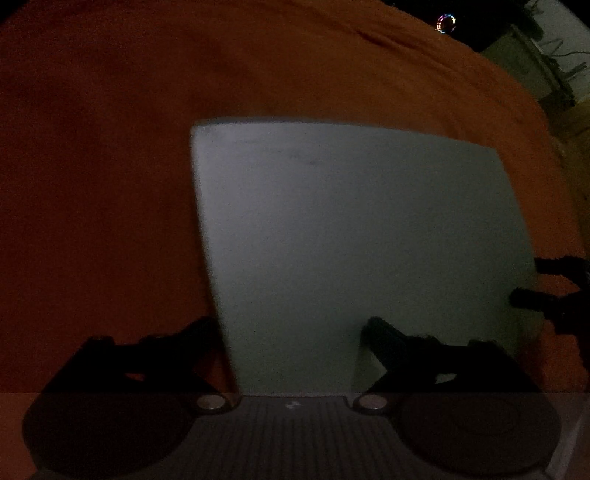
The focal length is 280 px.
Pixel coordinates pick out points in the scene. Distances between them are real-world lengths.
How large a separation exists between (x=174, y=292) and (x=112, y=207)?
0.069 m

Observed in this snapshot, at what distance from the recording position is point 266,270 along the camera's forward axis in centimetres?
13.4

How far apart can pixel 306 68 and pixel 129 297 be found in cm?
24.5

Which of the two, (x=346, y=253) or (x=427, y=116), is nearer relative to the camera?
(x=346, y=253)

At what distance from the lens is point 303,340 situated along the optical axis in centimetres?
13.1

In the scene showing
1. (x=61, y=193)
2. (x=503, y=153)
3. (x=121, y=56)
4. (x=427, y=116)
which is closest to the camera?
(x=61, y=193)

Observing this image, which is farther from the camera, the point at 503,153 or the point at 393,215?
the point at 503,153

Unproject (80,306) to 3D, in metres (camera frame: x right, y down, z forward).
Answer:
(-0.126, 0.030, 0.127)

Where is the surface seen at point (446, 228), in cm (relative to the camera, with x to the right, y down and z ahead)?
(11.0, -1.9, 17.3)

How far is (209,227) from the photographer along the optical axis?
130mm

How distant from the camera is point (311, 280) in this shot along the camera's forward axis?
0.454 ft

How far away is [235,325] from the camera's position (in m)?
0.124

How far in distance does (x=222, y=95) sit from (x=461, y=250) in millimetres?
218

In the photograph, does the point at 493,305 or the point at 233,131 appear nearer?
the point at 233,131

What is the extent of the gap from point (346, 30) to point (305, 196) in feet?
0.971

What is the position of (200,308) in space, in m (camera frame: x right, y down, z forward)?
(-0.053, 0.030, 0.150)

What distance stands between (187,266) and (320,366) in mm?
93

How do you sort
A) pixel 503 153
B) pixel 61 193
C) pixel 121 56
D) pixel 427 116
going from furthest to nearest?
pixel 503 153, pixel 427 116, pixel 121 56, pixel 61 193

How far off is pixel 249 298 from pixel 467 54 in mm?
664

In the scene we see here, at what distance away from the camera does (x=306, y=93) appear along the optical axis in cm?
21.2

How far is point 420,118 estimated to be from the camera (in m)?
0.256

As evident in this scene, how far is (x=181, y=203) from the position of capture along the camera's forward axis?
15.9 cm

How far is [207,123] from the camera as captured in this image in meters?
0.177
